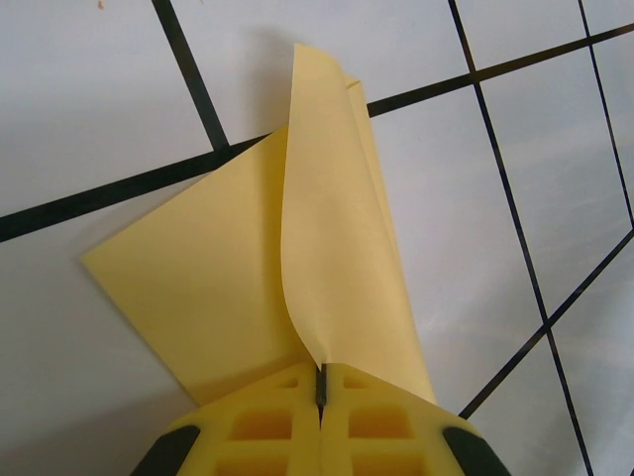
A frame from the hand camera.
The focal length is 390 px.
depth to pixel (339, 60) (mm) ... 106
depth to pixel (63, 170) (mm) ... 71
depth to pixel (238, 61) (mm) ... 91
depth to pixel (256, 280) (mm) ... 90
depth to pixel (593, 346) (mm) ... 175
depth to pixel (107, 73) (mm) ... 76
